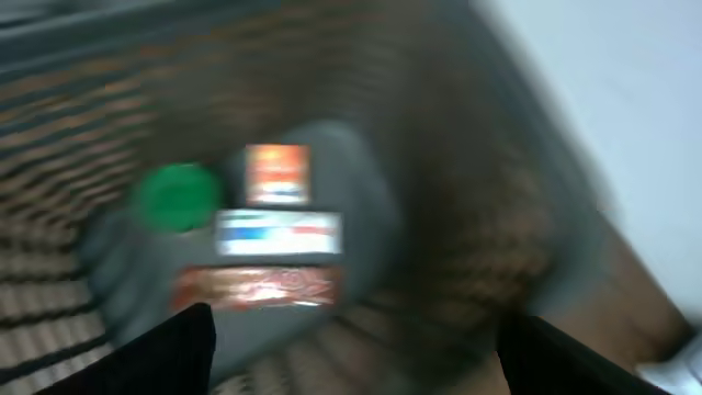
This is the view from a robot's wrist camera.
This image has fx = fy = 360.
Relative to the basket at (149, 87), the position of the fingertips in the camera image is lower.
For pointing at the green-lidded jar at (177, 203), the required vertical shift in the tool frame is down.
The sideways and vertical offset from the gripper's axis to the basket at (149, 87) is 16.1 cm to the left and 2.8 cm up.
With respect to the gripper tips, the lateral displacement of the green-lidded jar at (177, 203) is 19.5 cm to the left.
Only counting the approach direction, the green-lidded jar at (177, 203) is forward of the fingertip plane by 27.8 cm.
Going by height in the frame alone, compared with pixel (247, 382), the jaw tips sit higher.
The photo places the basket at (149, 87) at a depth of 28.1 cm.
